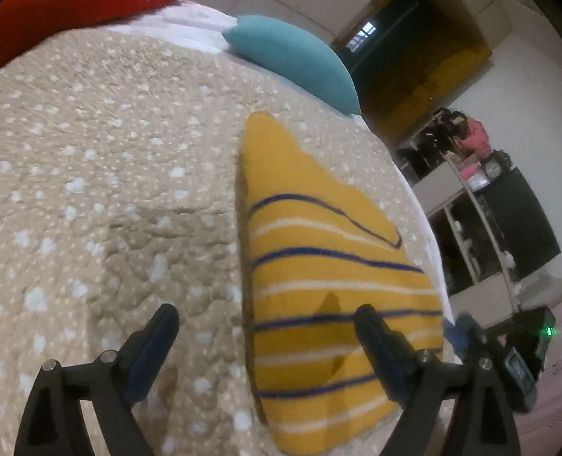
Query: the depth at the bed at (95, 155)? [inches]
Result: 6.3 inches.
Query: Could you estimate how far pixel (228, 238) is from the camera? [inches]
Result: It's about 7.8 inches away.
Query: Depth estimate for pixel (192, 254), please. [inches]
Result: I'd say 6.8 inches.
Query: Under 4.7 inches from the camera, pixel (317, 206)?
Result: No
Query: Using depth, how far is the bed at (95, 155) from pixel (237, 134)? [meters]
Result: Best guess: 0.173 meters.
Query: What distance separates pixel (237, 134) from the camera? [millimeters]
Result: Maybe 284 millimeters.
